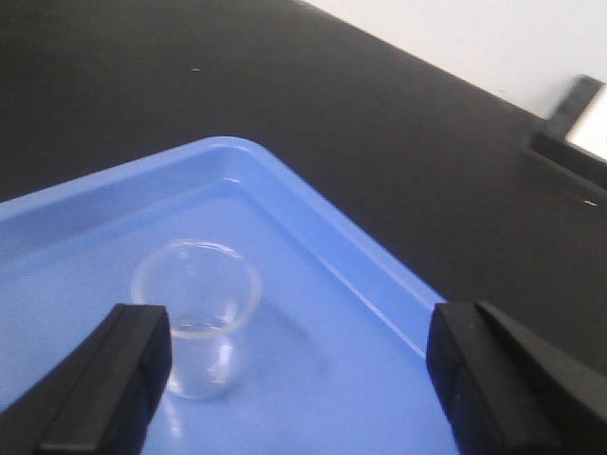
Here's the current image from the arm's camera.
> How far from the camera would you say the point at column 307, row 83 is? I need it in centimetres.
Depth: 59.4 centimetres.
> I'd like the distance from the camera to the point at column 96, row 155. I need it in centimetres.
Close to 41.5 centimetres.
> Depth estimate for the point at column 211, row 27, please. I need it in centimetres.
Around 65.8 centimetres.
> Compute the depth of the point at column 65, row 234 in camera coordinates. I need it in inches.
Somewhere near 12.8 inches.
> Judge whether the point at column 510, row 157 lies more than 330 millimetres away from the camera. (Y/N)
Y
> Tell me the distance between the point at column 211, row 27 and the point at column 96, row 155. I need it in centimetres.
Looks like 32.4 centimetres.
